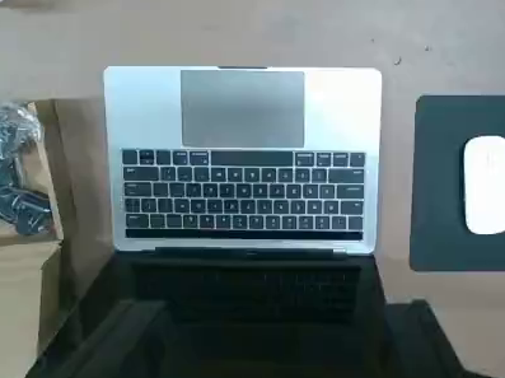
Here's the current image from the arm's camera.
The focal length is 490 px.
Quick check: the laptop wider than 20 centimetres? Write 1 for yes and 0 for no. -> 1
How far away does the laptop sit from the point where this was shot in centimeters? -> Looks like 55.9 centimetres.
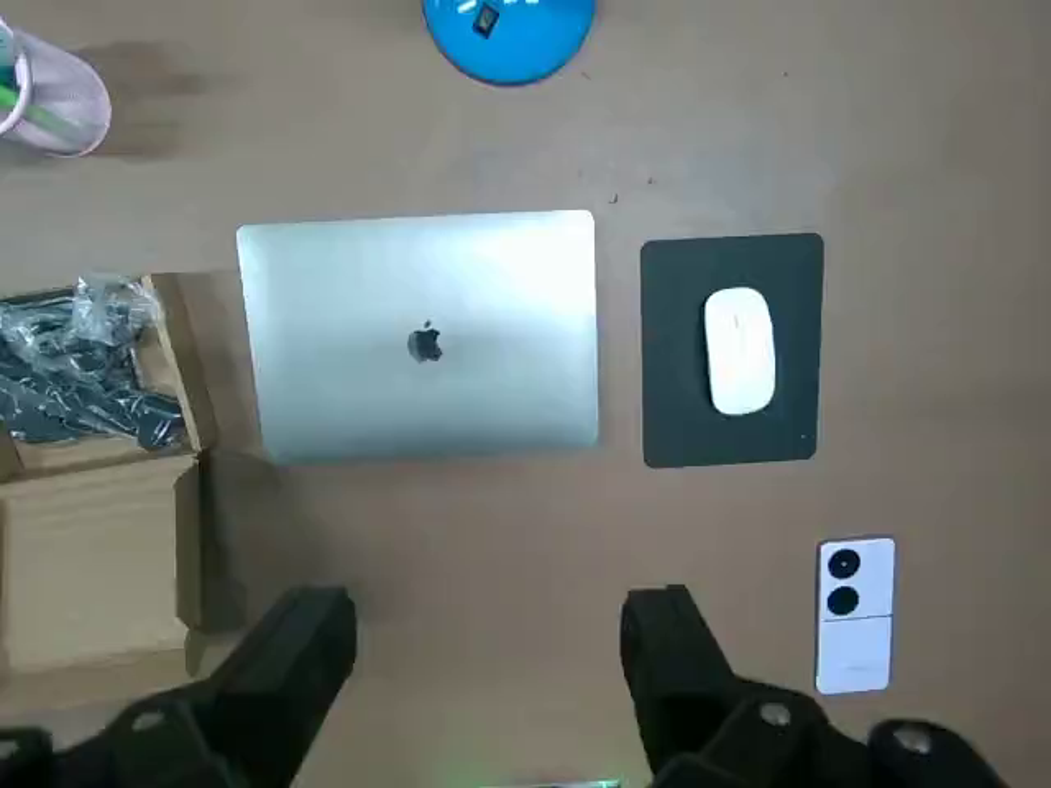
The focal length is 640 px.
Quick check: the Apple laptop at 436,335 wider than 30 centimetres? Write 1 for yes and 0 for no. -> 0
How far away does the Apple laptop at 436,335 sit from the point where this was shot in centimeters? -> Looks like 56.2 centimetres.
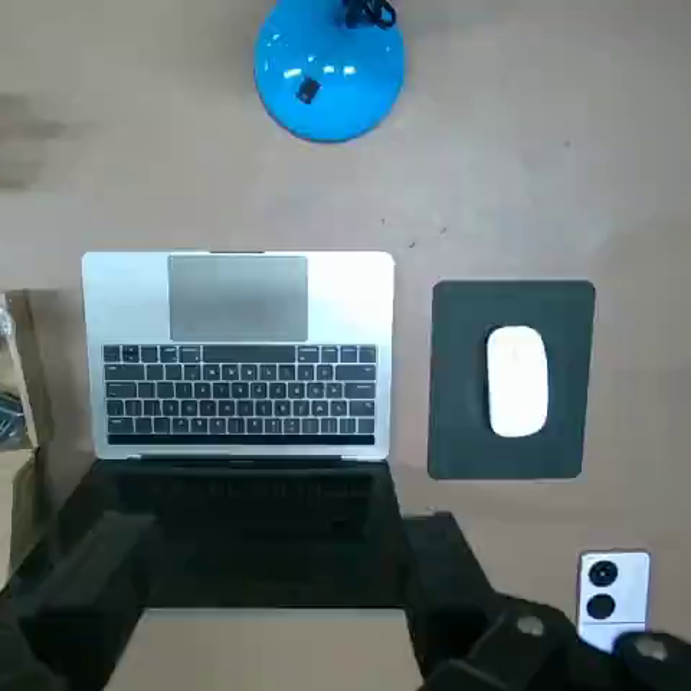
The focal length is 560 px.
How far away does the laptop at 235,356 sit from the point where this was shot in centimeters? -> Looks like 56.1 centimetres.
